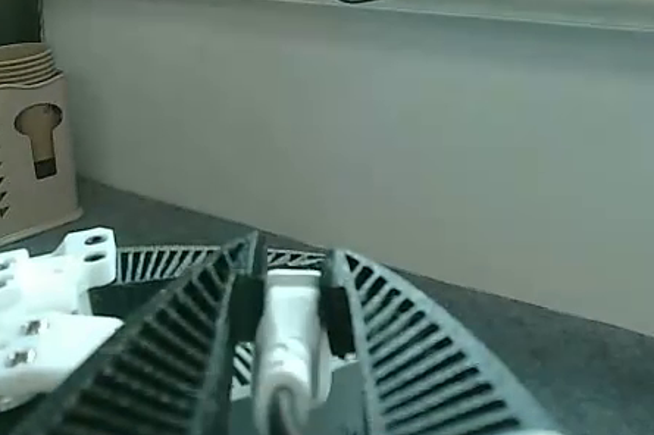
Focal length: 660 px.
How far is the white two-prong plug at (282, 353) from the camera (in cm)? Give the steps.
True size ~ 1.3 cm
Endpoints: (254, 353), (331, 353)
Apparent size = 331 - 254 = 77 px
Distance from the camera = focal length * true size / apparent size = 660 * 1.3 / 77 = 11.1 cm
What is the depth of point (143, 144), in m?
0.771
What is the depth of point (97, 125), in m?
0.802
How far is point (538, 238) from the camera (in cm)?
56.1
